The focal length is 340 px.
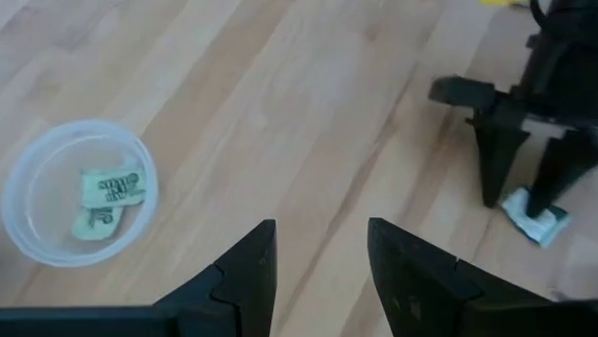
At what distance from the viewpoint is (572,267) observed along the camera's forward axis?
0.29 meters

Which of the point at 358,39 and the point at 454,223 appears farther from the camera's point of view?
the point at 358,39

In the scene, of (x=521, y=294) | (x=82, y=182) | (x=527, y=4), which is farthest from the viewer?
(x=527, y=4)

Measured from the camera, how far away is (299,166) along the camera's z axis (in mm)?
303

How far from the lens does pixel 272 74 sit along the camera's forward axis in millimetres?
328

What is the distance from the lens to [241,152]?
0.995ft

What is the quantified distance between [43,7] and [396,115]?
1.219 feet

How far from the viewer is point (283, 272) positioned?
0.28 meters

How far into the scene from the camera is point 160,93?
31.5 centimetres

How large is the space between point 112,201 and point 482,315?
0.29 metres

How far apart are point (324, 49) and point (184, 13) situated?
5.86 inches

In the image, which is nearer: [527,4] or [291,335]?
[291,335]

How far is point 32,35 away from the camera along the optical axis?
32.5cm

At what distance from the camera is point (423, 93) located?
1.085 ft

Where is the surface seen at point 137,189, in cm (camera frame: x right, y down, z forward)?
(-13.9, 1.8, 28.4)

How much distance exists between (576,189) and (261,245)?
1.142 feet

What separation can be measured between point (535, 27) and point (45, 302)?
0.53 m

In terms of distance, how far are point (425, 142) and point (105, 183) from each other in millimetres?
285

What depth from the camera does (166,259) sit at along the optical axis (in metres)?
0.27

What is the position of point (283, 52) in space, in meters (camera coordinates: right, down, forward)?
(-0.016, -0.115, 0.336)

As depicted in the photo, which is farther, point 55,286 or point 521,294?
point 55,286

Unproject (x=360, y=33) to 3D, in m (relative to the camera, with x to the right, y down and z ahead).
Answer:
(0.063, -0.137, 0.346)

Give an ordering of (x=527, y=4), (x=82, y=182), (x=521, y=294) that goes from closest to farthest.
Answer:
1. (x=521, y=294)
2. (x=82, y=182)
3. (x=527, y=4)
